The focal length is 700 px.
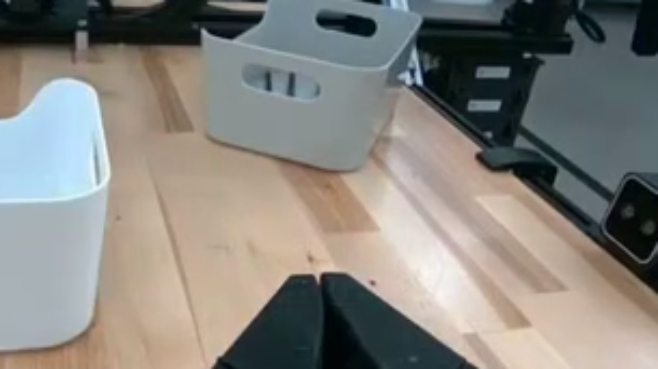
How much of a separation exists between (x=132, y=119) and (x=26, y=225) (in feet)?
0.947

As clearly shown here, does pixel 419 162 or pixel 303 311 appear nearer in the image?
pixel 303 311

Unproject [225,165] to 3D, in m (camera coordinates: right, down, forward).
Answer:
(-0.075, -0.014, 0.498)

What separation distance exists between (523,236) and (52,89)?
307 mm

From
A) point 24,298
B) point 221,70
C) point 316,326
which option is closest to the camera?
point 316,326

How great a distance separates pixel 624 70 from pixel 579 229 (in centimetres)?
399.9

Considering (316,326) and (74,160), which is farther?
(74,160)

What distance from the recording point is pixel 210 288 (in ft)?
1.206

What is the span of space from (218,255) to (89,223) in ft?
0.417

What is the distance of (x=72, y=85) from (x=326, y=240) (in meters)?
0.175

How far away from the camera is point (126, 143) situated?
0.502m

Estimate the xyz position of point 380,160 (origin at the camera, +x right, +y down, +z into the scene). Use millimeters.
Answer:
(38, -18, 541)

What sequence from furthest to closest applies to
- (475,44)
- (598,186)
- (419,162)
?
(598,186), (475,44), (419,162)

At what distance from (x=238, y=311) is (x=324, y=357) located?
0.278m

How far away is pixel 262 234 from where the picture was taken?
42.2 centimetres

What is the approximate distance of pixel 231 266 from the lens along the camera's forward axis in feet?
1.270

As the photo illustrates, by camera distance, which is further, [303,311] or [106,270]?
[106,270]

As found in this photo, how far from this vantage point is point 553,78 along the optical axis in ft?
12.395

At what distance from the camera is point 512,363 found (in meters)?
0.353

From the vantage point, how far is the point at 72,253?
10.99 inches

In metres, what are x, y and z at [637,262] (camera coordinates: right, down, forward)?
(0.186, 0.047, 0.442)

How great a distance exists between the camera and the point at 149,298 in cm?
35.0

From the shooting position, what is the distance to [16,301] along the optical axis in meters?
0.283
